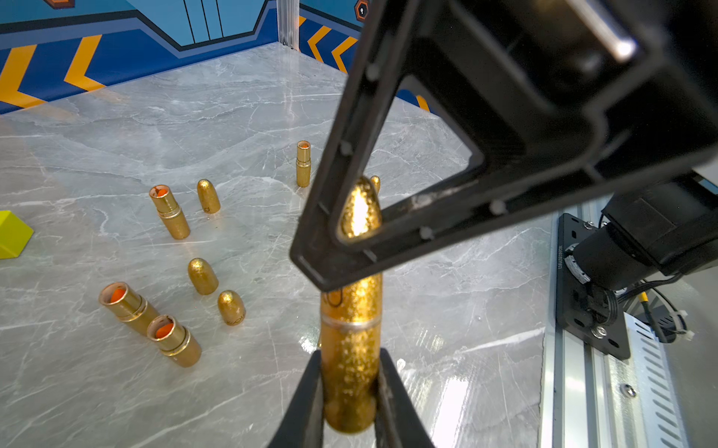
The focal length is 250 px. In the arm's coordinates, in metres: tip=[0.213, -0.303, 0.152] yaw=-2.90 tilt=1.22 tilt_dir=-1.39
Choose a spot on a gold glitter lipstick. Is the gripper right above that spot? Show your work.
Gold glitter lipstick: at (351, 350)
Going straight down, the gripper lands at: (351, 361)
Offset right in the image ≈ -0.004 m
Offset up in the image ≈ -0.003 m
Image right, in the arm's axes = (cos(yaw), sin(yaw)) = (cos(-2.90), sin(-2.90)) = (-0.971, -0.239)
Image up, in the arm's axes = (-sin(yaw), cos(yaw)) = (0.239, -0.971)
Move = offset right × image right + offset up × image up = -0.004 × (-0.971, -0.239) + (-0.003) × (0.239, -0.971) = (0.003, 0.004) m
Goal = tip + move = (0.213, -0.303) + (0.003, 0.004) = (0.216, -0.299) m
Distance to move = √(0.003² + 0.004²) = 0.005 m
Lined up (within 0.02 m)? 0.005 < 0.02, so yes
